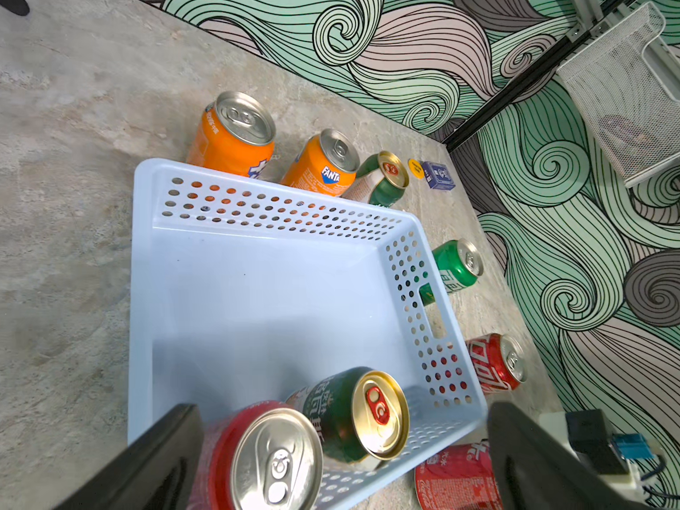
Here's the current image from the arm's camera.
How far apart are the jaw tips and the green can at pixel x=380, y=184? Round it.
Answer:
about 30 centimetres
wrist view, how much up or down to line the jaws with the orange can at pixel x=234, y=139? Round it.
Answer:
5 centimetres up
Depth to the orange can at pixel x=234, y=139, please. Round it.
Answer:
about 25 centimetres
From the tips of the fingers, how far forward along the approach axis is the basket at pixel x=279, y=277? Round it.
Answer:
about 23 centimetres
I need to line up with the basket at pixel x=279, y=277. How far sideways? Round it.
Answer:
7 centimetres to the left
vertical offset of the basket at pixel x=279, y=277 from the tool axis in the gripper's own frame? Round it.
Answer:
9 centimetres down
